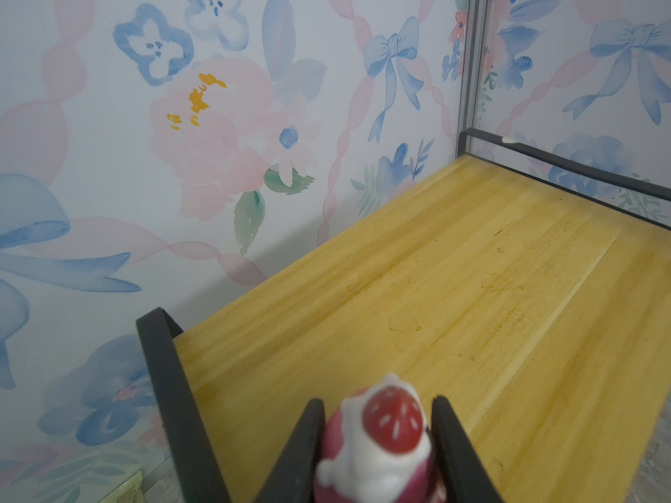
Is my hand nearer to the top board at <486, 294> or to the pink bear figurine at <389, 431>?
The pink bear figurine
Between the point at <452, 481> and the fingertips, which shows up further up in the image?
The fingertips
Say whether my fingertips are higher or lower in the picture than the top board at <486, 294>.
Lower
